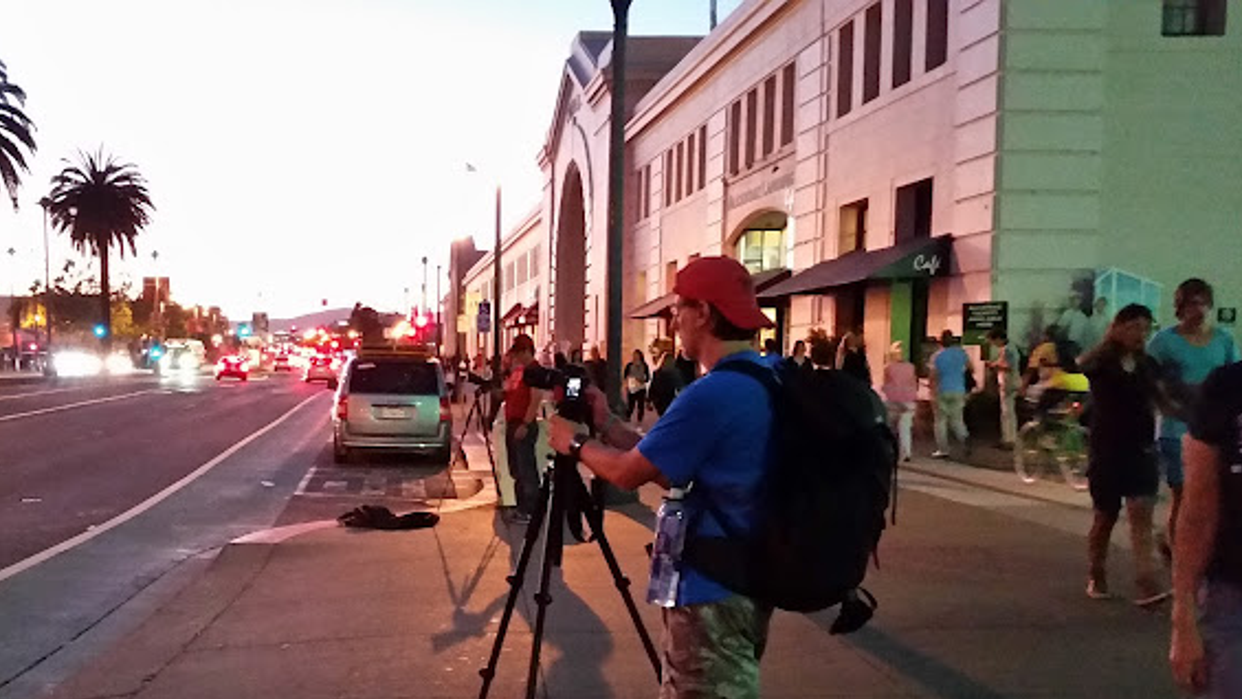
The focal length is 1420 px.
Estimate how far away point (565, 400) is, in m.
4.180
